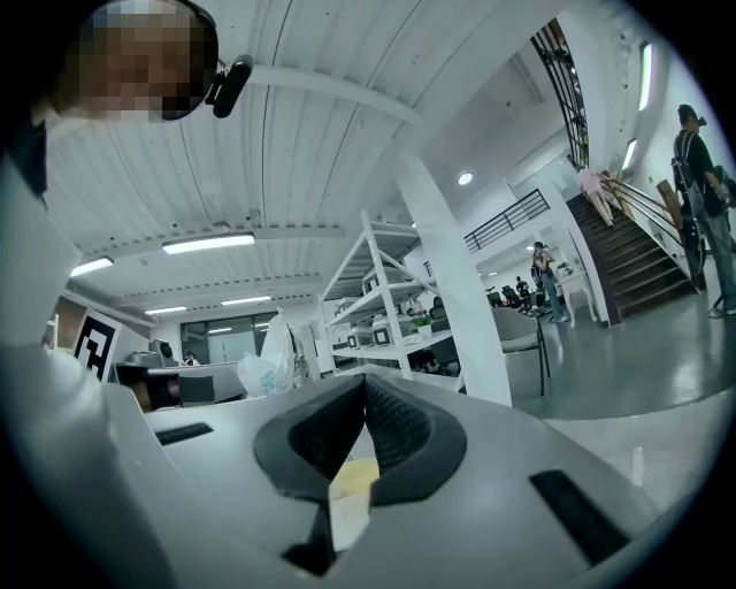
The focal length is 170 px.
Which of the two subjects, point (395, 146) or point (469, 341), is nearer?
point (469, 341)

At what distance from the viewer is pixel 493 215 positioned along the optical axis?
513.4cm

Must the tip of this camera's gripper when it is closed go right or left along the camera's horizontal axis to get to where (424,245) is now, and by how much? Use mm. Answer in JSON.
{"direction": "right", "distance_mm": 439}

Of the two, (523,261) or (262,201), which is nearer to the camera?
(262,201)

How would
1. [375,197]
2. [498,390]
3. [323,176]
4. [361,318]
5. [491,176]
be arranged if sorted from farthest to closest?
1. [491,176]
2. [361,318]
3. [375,197]
4. [323,176]
5. [498,390]

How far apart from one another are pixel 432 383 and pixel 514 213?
20.761 ft

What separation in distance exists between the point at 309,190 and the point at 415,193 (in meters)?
1.249

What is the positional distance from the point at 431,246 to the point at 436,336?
0.661 m

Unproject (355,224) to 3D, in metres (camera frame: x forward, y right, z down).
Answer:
(2.414, -0.193, -0.951)

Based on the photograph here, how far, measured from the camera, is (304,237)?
7.809 feet

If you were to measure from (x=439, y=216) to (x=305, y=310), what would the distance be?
195.25 inches

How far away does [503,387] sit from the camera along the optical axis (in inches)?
36.95

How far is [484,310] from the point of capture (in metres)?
1.065

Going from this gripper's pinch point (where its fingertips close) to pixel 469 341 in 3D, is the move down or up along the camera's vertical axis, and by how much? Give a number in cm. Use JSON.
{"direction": "down", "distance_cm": 28.2}

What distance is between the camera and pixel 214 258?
94.31 inches

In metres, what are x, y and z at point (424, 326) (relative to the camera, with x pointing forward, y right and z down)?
(1.213, 0.403, 0.257)

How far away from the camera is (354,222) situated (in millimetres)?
2418

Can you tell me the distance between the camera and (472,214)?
578.7 centimetres

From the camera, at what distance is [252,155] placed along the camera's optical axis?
3.867 feet

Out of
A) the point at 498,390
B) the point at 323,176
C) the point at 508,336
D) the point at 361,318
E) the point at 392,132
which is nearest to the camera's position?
the point at 498,390

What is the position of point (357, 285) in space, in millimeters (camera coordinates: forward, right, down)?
(2329, -165, -66)

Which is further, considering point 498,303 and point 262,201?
point 498,303

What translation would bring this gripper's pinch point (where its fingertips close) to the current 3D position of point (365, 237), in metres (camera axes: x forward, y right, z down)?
(1.091, -0.023, -0.429)

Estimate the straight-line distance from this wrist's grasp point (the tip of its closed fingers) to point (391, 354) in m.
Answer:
1.017

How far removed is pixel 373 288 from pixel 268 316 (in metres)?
4.944

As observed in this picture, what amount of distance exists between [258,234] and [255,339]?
390.3cm

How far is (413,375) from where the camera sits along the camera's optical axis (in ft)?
5.401
